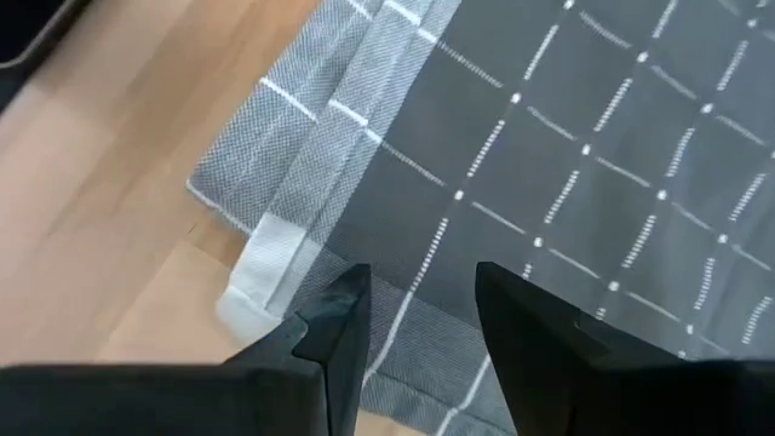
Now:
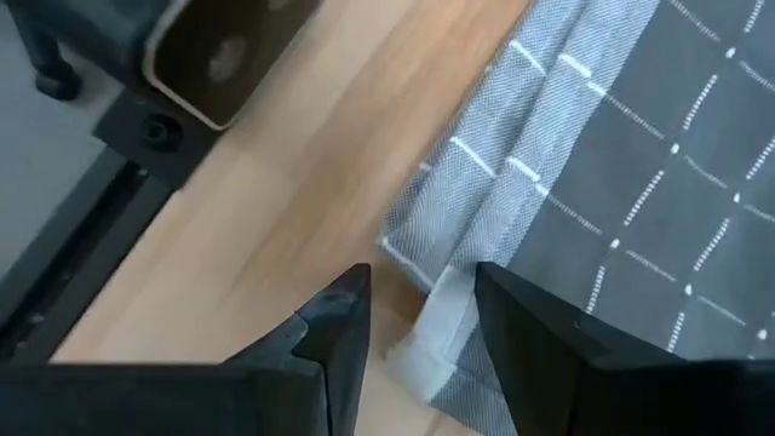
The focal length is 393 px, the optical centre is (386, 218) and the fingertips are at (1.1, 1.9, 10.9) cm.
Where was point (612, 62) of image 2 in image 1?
[442, 9]
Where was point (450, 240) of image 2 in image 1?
[269, 185]
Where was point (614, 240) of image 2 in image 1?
[458, 191]
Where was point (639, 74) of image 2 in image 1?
[473, 22]
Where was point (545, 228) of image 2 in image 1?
[380, 176]
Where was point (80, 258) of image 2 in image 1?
out of view
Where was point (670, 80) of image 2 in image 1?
[508, 30]
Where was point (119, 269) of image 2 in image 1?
out of view
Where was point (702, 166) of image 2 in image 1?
[548, 117]
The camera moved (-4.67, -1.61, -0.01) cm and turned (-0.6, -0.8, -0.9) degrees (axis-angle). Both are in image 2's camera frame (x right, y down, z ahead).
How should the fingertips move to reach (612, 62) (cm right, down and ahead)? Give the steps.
Same point in image 1: (442, 9)
Lens distortion: small
Without the rotation = (442, 9) rotated by (0.6, 0.8, 0.9) degrees = (451, 4)
Shift in x = 451 - 612 = -161 px
Pixels from centre = 451 - 386 = 65 px
Depth = (focal length · move right - pixels from centre · move ahead) / shift = (393 · (-4.67) - 65 · (-0.01)) / (-161) = (-1835.31 - (-0.65)) / (-161) = -1834.66 / (-161) = 11.4 cm
Right of the camera = (x - centre x) · depth / focal length = (612 - 386) · 11.4 / 393 = 6.6 cm
Down from the camera = (y - centre y) · depth / focal length = (62 - 218) · 11.4 / 393 = -4.5 cm
From the fingertips = (right, down, depth) - fingertips = (6.6, -4.5, 11.4) - (1.1, 1.9, 10.9) = (5.5, -6.4, 0.5) cm
Is that point where the fingertips would close? no
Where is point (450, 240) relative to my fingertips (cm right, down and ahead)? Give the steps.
Same point in image 1: (269, 185)
Lens distortion: small
Without the rotation = (269, 185) rotated by (0.6, 0.8, 0.9) degrees = (275, 179)
Shift in x = 275 - 450 = -175 px
Pixels from centre = 275 - 386 = -111 px
Depth = (focal length · move right - pixels from centre · move ahead) / shift = (393 · (-4.67) - (-111) · (-0.01)) / (-175) = (-1835.31 - 1.11) / (-175) = -1836.42 / (-175) = 10.5 cm
Right of the camera = (x - centre x) · depth / focal length = (450 - 386) · 10.5 / 393 = 1.7 cm
Down from the camera = (y - centre y) · depth / focal length = (240 - 218) · 10.5 / 393 = 0.6 cm
From the fingertips = (right, down, depth) - fingertips = (1.7, 0.6, 10.5) - (1.1, 1.9, 10.9) = (0.6, -1.3, -0.4) cm
Is that point where the fingertips would close? maybe
